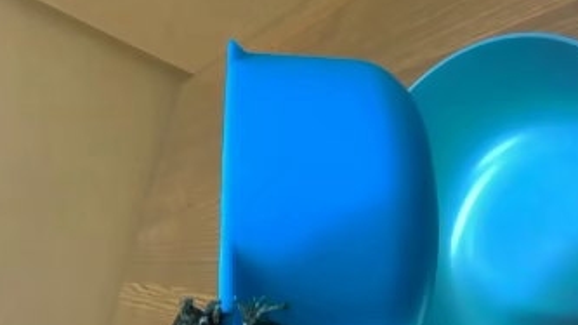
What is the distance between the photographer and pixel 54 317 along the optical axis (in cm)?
83.9

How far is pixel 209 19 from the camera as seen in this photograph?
0.791 meters

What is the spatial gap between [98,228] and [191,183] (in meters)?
0.195

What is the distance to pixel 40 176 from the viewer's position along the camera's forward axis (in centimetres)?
84.3

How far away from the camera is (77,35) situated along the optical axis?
2.914ft

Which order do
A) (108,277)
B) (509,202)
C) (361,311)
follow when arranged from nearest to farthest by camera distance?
(361,311)
(509,202)
(108,277)

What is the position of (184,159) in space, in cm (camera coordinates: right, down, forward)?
(-16.5, -0.6, 88.2)

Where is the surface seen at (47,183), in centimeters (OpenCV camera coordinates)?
(-37.5, 3.2, 84.9)

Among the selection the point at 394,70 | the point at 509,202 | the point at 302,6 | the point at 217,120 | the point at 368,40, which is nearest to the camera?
the point at 509,202

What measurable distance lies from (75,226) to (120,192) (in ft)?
0.305

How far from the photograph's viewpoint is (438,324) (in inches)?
12.11

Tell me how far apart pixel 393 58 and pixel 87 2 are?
0.512 meters

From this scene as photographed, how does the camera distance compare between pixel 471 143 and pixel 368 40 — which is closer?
pixel 471 143

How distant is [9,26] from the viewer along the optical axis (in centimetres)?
83.1

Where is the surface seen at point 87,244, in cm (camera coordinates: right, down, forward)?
(-32.2, 13.0, 88.3)

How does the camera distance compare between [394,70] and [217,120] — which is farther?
[217,120]

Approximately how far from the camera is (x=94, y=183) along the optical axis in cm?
89.6

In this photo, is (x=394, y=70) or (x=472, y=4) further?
(x=394, y=70)

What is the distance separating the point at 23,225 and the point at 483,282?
715 millimetres

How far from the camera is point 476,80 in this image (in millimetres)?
299

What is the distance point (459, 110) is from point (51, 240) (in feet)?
2.357

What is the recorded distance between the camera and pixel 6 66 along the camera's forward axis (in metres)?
0.823

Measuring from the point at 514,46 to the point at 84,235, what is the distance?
767mm
